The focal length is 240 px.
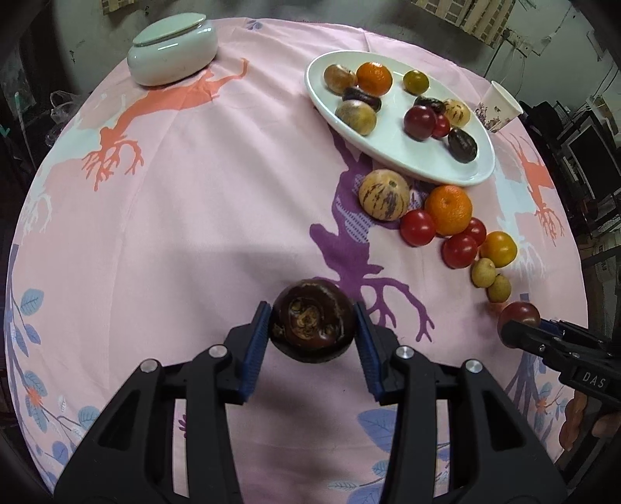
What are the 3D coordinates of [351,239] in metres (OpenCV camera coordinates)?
(0.031, -0.006, 0.184)

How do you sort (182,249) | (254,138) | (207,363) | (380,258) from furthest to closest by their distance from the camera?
(254,138), (380,258), (182,249), (207,363)

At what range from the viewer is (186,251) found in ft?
0.52

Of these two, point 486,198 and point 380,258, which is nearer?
point 380,258

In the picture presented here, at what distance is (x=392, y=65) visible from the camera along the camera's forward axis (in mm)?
273

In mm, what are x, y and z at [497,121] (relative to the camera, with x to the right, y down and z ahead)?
(302, -202, 255)

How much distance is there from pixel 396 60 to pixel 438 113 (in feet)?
0.45

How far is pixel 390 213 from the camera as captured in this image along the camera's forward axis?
17.2 cm

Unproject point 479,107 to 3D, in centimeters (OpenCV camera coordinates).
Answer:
(28.2, -23.3, 27.2)

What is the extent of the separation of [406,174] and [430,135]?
7.6 centimetres

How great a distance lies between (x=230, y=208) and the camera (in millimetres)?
176

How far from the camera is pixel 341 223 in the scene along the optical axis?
187 millimetres

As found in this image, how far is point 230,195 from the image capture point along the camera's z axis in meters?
0.18

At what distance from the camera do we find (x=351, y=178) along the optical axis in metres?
0.20

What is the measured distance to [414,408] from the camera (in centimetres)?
5.1

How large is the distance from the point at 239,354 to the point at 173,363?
0.09 metres

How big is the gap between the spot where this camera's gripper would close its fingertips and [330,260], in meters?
0.05

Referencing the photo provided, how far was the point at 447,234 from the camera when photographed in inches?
7.23

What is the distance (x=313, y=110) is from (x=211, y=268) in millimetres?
191

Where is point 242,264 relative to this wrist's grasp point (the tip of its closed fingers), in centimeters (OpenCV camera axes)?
(-4.8, -2.2, 3.3)

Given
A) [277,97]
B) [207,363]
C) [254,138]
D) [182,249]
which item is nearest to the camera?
[207,363]

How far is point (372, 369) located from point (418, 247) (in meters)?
0.14

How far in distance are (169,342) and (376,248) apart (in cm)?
17.0

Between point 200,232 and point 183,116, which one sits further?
point 183,116

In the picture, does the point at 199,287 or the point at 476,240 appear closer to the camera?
the point at 199,287

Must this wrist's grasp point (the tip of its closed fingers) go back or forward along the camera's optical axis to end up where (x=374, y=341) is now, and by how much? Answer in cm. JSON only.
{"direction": "back", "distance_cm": 4.4}

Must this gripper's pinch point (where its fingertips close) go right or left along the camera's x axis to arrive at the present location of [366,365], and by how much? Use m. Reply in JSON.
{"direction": "right", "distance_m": 0.023}
